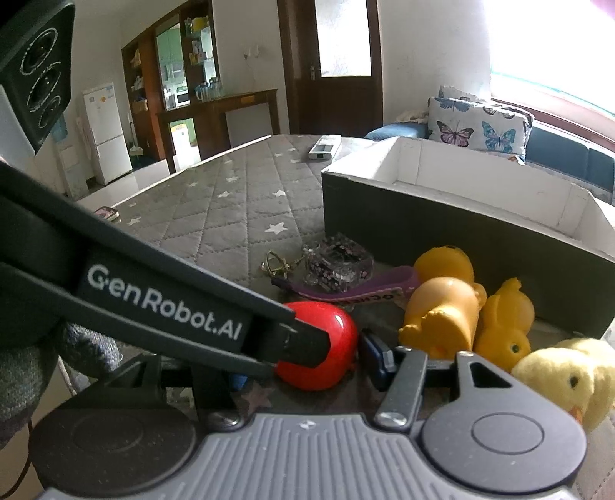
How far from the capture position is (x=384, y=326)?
182mm

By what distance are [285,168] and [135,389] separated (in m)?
0.445

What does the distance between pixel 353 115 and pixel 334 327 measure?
2.319 metres

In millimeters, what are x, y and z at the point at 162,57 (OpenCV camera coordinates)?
(-2111, -3049, 2921)

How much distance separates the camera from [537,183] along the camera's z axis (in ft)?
0.822

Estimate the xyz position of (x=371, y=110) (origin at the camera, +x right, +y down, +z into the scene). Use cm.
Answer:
(50.5, -121.1, 195.4)

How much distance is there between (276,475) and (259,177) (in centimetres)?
44.2

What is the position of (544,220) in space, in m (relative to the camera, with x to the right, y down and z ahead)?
(0.297, -0.058, 0.263)

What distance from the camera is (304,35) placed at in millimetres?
1890

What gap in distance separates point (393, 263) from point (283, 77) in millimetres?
2425

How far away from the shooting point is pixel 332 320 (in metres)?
0.145

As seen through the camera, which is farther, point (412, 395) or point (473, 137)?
point (473, 137)

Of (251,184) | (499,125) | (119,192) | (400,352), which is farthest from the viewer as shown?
(119,192)

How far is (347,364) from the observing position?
0.478ft

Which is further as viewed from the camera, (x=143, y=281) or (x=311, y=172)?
(x=311, y=172)

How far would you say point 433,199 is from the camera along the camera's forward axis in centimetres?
17.8

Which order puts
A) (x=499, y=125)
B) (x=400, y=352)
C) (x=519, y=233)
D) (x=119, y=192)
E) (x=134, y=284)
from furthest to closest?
(x=119, y=192)
(x=499, y=125)
(x=519, y=233)
(x=400, y=352)
(x=134, y=284)

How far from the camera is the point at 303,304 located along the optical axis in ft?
0.478

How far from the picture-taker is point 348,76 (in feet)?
6.276

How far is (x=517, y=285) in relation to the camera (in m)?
0.150

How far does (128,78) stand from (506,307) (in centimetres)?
519.0

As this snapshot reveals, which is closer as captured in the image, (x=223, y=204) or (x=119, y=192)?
(x=223, y=204)

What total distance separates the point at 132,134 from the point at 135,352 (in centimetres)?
486.8
